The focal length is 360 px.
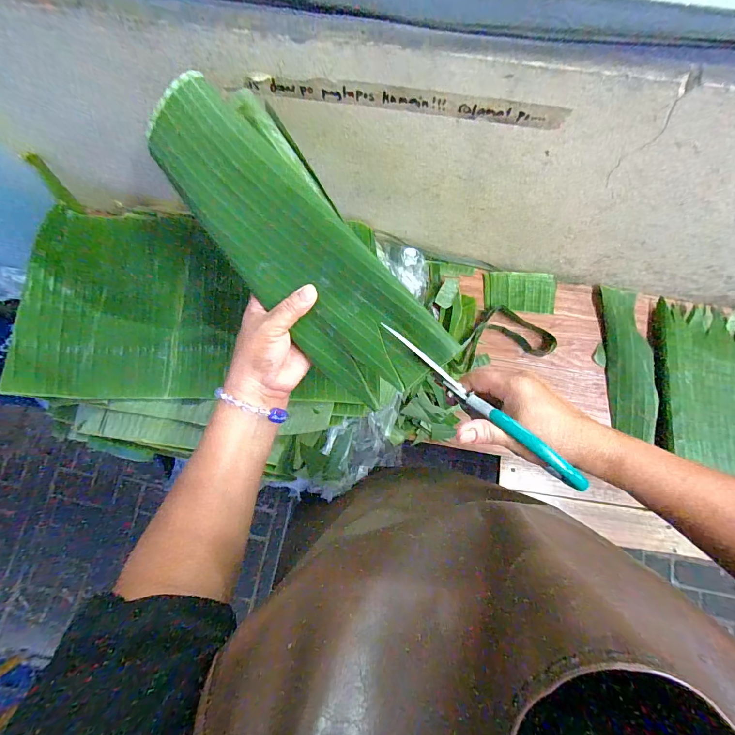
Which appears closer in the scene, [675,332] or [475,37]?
[475,37]

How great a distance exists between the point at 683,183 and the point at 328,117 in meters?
0.394

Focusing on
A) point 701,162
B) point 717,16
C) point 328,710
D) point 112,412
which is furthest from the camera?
point 112,412

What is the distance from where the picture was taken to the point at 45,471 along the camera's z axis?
48.1 centimetres

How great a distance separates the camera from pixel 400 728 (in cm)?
14.3

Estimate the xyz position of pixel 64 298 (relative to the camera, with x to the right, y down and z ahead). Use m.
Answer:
(-0.429, -0.097, 0.506)

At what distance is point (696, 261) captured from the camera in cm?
51.3

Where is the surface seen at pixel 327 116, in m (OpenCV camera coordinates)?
(-0.044, -0.272, 0.389)

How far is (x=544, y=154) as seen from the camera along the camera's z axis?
0.384 meters

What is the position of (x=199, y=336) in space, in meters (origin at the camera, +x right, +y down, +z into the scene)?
(-0.244, -0.045, 0.518)

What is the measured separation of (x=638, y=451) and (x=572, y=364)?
0.330 m

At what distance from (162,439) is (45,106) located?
1.572 feet

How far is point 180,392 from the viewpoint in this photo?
50.2 cm

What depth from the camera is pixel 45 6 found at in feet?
1.083

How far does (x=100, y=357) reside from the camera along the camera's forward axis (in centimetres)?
51.0

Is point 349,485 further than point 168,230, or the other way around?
point 168,230

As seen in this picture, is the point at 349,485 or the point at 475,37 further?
the point at 349,485

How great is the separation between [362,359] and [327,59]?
0.277 meters

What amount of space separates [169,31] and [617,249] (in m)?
0.589

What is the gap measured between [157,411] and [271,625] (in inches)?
15.54

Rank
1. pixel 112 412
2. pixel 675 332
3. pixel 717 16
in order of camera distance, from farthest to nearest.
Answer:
pixel 675 332
pixel 112 412
pixel 717 16

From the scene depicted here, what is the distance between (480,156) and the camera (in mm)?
402

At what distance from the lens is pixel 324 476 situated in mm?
473
